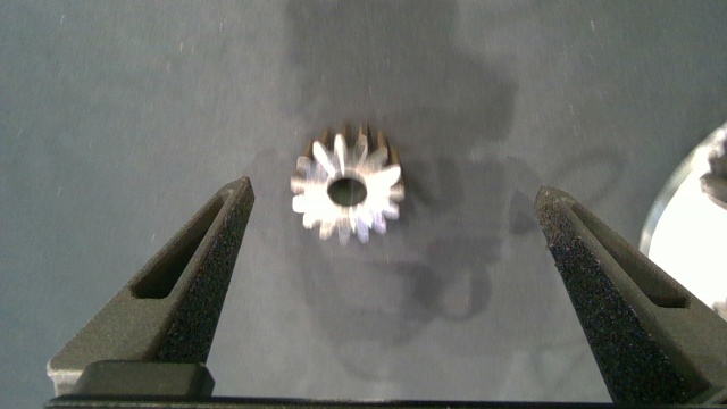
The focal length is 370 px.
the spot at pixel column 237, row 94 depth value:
15.1 cm
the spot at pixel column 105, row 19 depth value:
13.9 cm
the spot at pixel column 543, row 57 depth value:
14.4 cm
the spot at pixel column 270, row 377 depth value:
22.3 cm
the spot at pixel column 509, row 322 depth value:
20.2 cm
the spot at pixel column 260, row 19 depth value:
13.9 cm
